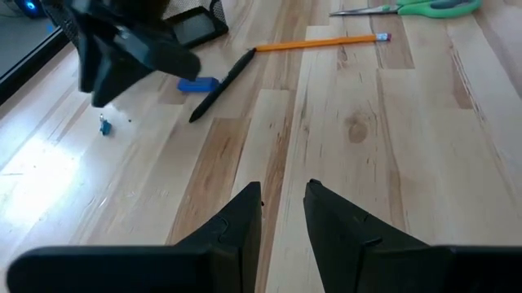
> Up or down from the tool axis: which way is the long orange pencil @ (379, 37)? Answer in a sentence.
For pointing at the long orange pencil @ (379, 37), the required vertical shift in the tool frame is up.
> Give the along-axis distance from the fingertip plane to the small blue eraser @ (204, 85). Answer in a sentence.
Only counting the approach direction, the small blue eraser @ (204, 85) is forward of the fingertip plane by 9.0 inches.
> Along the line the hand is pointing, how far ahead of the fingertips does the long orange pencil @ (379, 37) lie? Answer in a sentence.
The fingertips would come level with the long orange pencil @ (379, 37) after a forward move of 10.6 inches.
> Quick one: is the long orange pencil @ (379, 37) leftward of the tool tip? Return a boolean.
False
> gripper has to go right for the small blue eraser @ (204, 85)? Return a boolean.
False
